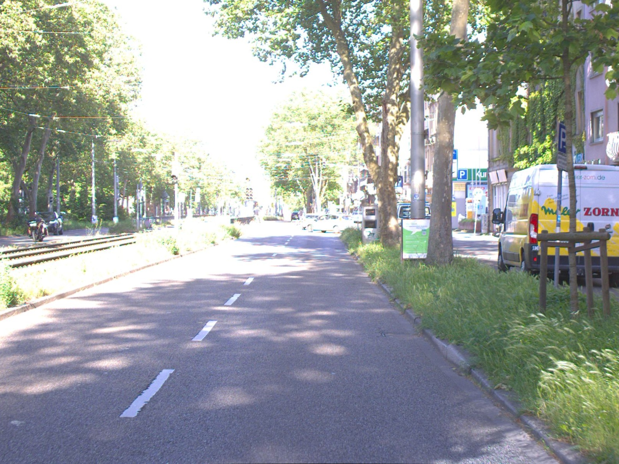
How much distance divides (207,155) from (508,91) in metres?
42.1

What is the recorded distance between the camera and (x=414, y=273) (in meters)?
26.1

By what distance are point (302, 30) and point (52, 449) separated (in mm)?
33931

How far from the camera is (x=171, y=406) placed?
10.2 m

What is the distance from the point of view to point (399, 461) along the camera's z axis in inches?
317

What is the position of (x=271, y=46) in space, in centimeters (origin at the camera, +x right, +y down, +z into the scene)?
(-127, -609, 4372)

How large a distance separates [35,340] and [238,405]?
219 inches

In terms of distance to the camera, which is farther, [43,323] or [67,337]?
[43,323]

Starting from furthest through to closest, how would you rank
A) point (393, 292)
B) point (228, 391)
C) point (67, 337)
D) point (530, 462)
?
1. point (393, 292)
2. point (67, 337)
3. point (228, 391)
4. point (530, 462)

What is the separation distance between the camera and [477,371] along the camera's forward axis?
12260mm

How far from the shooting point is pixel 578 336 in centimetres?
1141

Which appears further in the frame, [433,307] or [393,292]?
[393,292]

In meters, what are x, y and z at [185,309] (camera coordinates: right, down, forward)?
(-1.87, 1.17, 19.97)

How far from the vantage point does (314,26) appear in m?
48.9

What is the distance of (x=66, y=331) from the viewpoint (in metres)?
16.3

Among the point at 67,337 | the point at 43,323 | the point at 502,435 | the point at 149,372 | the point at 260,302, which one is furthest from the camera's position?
the point at 260,302

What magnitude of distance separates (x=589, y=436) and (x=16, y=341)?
8663mm

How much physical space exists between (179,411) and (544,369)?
2.71 m

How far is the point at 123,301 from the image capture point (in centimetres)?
2144

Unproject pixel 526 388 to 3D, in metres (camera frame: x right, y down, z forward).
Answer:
(1.69, 1.21, 10.32)

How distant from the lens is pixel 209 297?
22.8 metres

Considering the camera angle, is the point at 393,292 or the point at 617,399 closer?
the point at 617,399

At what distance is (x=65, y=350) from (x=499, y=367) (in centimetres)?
507
